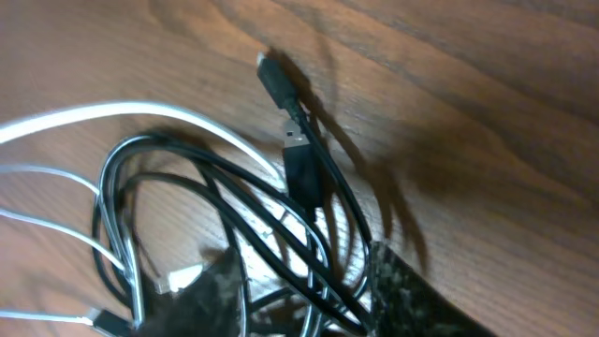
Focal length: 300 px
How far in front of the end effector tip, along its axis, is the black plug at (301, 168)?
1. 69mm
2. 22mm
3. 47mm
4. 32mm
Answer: 3.
